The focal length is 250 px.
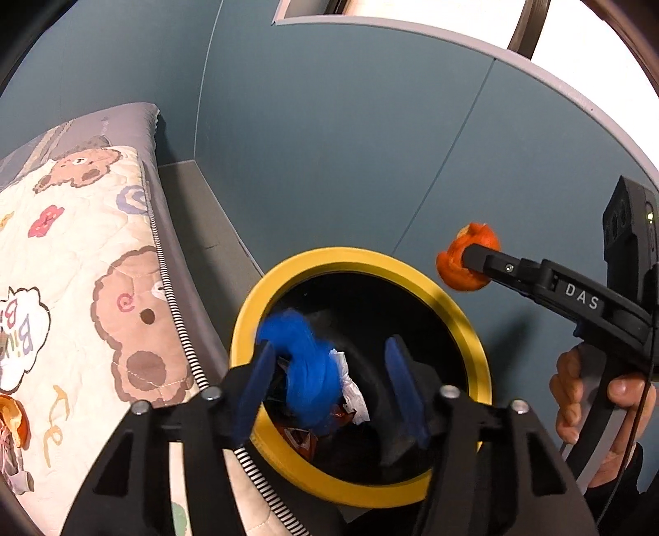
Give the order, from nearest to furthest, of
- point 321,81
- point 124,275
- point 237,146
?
point 124,275 → point 321,81 → point 237,146

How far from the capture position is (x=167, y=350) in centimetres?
18.2

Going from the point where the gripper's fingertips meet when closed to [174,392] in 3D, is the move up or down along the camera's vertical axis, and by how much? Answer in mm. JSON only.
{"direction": "down", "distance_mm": 55}

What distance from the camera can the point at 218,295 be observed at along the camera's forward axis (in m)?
0.826

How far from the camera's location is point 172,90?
910mm

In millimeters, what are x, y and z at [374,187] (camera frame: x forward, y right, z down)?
(431, 81, -166)

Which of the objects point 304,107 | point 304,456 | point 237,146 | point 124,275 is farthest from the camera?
point 237,146

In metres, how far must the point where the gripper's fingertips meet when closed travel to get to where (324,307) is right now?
0.194

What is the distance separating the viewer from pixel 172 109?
1003 millimetres

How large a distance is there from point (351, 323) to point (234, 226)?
2.839 feet

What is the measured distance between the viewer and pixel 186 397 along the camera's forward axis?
0.535ft

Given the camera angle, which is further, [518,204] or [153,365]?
[518,204]

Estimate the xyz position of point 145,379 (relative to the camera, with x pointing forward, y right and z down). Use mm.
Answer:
(156, -151, 82)

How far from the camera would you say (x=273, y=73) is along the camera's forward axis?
0.532 meters

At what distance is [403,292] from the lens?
0.310 metres

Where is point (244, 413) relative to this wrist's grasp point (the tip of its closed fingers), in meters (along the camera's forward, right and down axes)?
(-0.057, -0.028, 0.010)

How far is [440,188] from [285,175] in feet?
1.432

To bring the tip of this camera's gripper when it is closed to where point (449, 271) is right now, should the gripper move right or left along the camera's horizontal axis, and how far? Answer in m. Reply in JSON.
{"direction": "right", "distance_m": 0.086}

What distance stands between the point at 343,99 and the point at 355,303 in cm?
39.4

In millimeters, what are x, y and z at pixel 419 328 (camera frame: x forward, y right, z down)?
(315, 120, 64)

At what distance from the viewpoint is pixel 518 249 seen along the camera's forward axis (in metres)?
0.268

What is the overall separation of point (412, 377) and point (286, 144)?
655mm

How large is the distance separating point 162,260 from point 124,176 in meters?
0.237

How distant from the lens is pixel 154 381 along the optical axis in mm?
159

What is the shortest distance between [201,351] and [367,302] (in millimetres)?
213

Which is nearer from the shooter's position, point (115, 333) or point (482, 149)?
point (115, 333)

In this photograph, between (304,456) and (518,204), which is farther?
(304,456)
